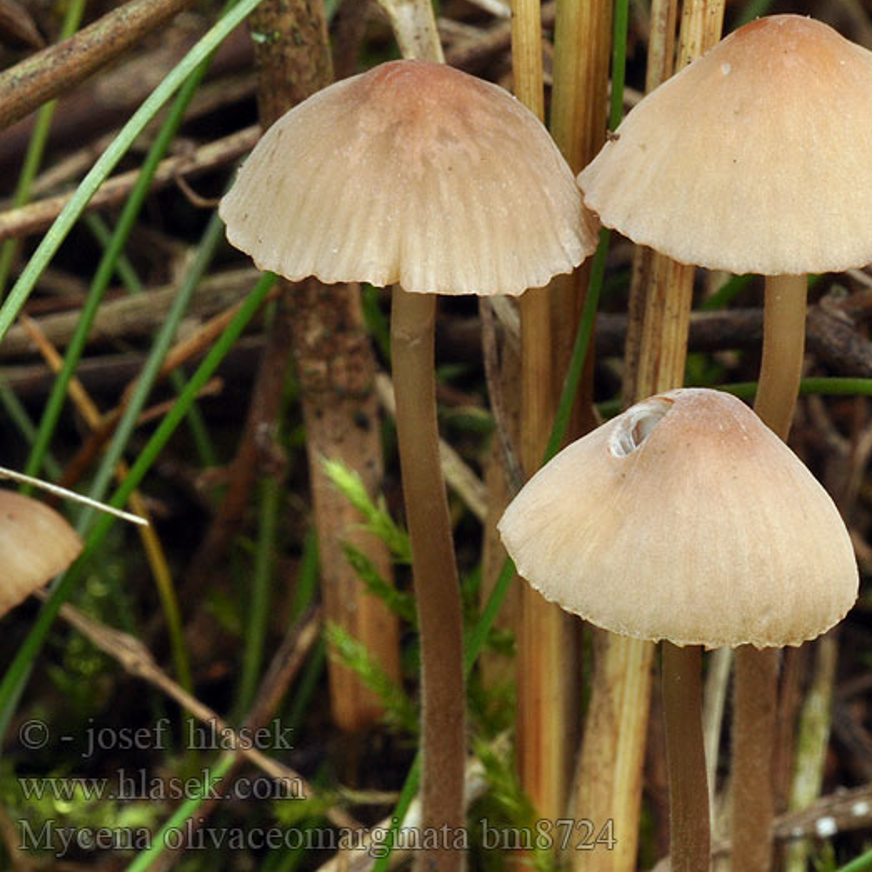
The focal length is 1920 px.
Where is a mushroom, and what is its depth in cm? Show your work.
Location: (779, 215)
Opposite edges: (739, 862), (792, 15)
Span in pixels = √((792 − 739)² + (862 − 15)²) = 849 px
Real span ≈ 4.1 cm
Distance from the camera = focal length × real span ÷ span in pixels = 1920 × 4.1 ÷ 849 = 9.3 cm
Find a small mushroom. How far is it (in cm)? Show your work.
Location: (414, 234)
Opposite edges: (400, 60), (454, 821)
Span in pixels = √((454 − 400)² + (821 − 60)²) = 763 px
Real span ≈ 3.8 cm
Distance from the camera = focal length × real span ÷ span in pixels = 1920 × 3.8 ÷ 763 = 9.6 cm
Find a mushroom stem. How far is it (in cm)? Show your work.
Location: (430, 566)
Opposite edges: (405, 290), (451, 866)
Span in pixels = √((451 − 405)² + (866 − 290)²) = 578 px
Real span ≈ 3.2 cm
Distance from the camera = focal length × real span ÷ span in pixels = 1920 × 3.2 ÷ 578 = 10.6 cm
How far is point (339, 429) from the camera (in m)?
0.132
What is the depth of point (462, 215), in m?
0.093
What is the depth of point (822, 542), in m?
0.091
